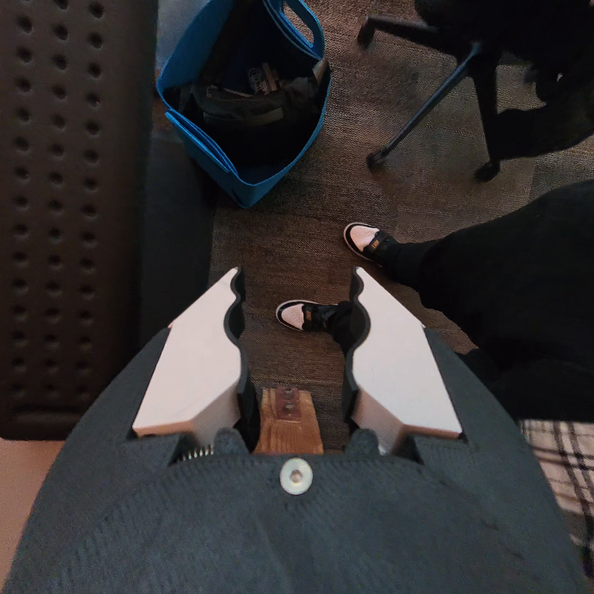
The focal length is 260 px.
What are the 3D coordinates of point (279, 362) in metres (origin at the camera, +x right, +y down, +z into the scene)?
(-0.066, 0.250, 0.987)

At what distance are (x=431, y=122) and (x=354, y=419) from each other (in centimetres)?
119.0

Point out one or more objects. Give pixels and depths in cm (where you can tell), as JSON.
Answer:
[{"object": "open blue bag", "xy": [246, 184]}, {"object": "black perforated panel", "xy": [62, 204], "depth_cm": 20.7}]

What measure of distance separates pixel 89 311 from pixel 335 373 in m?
0.899

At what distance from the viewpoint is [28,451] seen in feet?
0.799

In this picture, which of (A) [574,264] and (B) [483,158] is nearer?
(A) [574,264]

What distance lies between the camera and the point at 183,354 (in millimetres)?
81

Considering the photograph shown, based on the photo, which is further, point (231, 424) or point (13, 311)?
point (13, 311)

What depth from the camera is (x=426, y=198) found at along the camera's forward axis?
0.964 meters

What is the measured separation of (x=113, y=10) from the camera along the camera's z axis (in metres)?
0.198

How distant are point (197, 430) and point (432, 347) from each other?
7.2 cm

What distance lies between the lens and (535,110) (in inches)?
25.05

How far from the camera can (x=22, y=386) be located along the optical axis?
21.6 centimetres

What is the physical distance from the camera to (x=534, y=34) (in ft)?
1.733

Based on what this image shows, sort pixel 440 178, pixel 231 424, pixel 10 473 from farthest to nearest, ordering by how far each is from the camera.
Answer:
pixel 440 178
pixel 10 473
pixel 231 424

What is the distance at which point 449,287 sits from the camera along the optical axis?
1.539 ft

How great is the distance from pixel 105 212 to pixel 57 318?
0.313 ft

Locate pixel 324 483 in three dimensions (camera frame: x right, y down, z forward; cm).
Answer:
(0.5, 3.5, 4.8)
